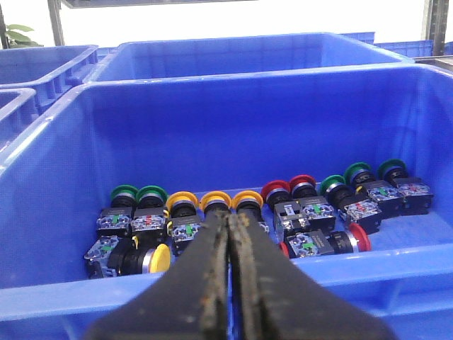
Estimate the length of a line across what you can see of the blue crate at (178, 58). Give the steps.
Physical size ≈ 42.7 cm
Edge pixels: (102, 63), (372, 46)
Size in the image = √((372 − 102)² + (63 − 46)²) = 271 px
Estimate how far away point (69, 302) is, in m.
0.13
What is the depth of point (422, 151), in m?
0.44
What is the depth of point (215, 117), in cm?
42.9
